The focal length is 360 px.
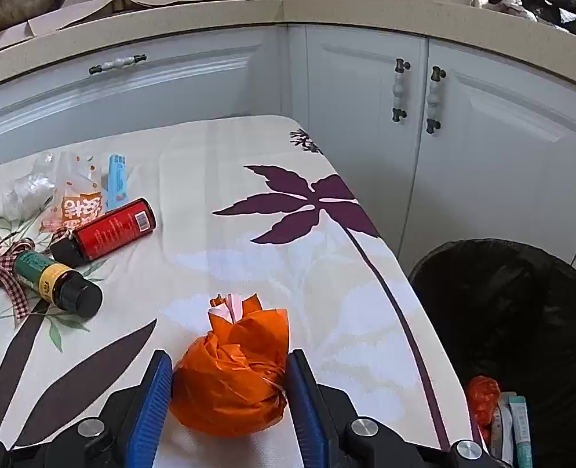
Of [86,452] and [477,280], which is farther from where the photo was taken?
[477,280]

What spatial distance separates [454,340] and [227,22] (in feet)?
2.416

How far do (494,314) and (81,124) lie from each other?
0.780 metres

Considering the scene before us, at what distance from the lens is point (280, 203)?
10.13 inches

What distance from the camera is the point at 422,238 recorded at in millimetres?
693

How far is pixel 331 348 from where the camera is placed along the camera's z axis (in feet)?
0.509

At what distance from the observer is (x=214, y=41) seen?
70.7cm

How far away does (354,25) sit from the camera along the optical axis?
2.032 ft

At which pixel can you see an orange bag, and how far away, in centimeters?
(232, 382), 10.1 centimeters

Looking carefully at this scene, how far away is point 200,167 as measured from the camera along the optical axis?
315mm

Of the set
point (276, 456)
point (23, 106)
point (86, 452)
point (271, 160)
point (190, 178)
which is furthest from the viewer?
point (23, 106)

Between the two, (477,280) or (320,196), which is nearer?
(320,196)

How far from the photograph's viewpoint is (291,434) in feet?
0.395

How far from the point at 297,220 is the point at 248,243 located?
3.9 cm

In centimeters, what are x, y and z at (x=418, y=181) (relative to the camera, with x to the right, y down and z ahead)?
(25.3, -10.4, 65.4)

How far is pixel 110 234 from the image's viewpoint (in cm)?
20.4

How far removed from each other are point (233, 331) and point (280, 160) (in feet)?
0.756

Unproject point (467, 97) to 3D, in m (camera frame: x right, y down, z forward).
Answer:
(0.294, -0.223, 0.496)
